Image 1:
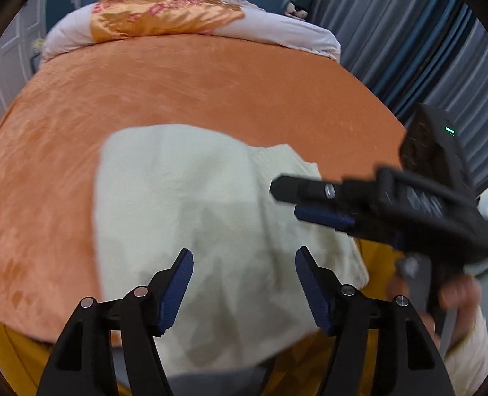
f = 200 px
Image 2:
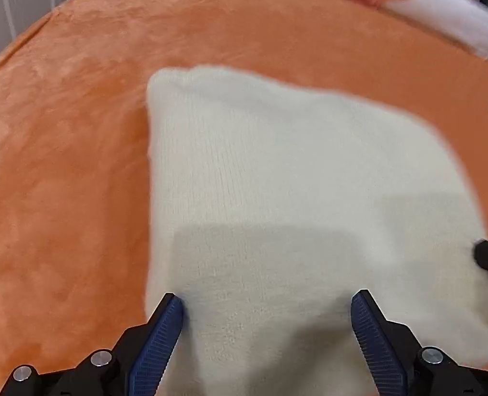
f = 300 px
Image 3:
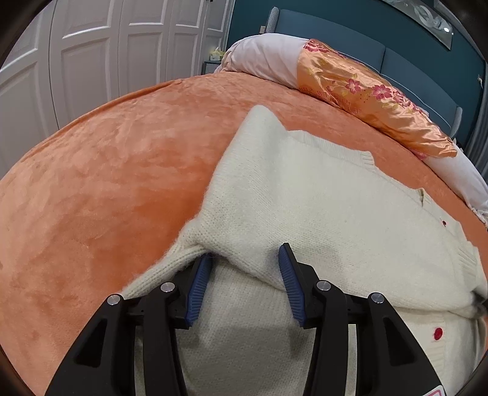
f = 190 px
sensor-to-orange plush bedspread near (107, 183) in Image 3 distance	5.2 inches.
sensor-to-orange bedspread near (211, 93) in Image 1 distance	15.9 inches.
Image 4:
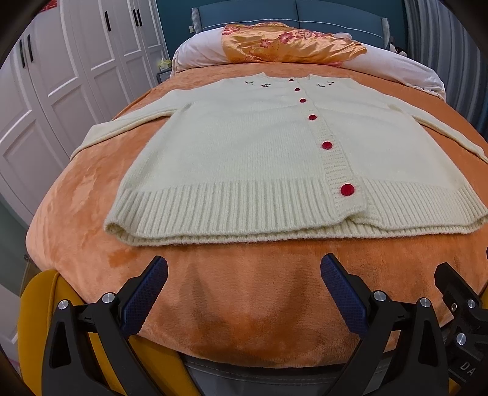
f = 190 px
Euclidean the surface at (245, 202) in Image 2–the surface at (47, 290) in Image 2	6.5 inches.
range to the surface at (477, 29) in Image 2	27.2 inches.
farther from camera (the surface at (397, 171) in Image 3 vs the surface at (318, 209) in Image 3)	The surface at (397, 171) in Image 3.
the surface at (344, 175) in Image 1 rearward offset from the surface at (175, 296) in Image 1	11.0 inches.
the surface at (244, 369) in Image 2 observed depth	5.2 inches.
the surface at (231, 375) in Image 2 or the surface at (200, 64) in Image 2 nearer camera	The surface at (231, 375) in Image 2.
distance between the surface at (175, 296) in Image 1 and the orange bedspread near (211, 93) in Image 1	17.0 inches.
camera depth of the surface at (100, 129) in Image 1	11.2 inches.
